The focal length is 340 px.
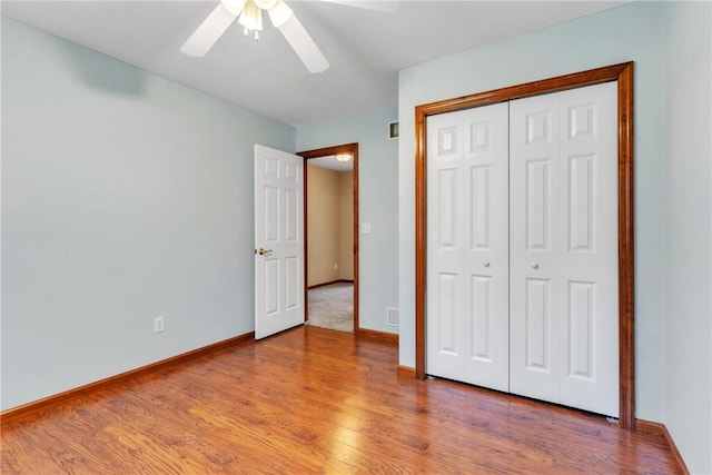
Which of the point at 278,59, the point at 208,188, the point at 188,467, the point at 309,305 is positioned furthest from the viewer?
the point at 309,305

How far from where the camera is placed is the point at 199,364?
9.35ft

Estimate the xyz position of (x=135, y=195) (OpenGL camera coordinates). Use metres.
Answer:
(-1.67, 0.32, -2.57)

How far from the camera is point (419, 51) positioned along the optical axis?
2.35 meters

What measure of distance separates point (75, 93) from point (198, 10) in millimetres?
1095

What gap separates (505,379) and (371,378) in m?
0.93

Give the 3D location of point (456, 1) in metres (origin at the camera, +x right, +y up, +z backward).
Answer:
(0.54, 1.28, -1.84)

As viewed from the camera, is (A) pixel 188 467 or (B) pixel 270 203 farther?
(B) pixel 270 203

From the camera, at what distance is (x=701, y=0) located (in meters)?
1.35

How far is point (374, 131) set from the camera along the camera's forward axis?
3.60 meters

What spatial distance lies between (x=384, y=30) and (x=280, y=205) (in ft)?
7.05

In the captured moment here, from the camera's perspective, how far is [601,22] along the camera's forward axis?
6.37ft

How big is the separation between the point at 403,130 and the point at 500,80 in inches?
28.6

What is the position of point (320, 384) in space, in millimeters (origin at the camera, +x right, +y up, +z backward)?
(-252, -1056, -2447)

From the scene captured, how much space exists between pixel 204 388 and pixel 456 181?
2303 mm

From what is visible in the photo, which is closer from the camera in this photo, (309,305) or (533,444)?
(533,444)

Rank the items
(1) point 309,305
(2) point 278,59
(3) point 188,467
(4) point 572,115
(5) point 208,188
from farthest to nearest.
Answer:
(1) point 309,305, (5) point 208,188, (2) point 278,59, (4) point 572,115, (3) point 188,467

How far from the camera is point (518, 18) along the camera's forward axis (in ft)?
6.56

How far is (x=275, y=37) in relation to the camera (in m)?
2.16

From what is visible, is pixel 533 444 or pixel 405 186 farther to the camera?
pixel 405 186

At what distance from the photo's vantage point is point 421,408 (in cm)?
210

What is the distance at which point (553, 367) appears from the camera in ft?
6.93

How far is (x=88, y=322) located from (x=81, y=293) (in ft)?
0.67
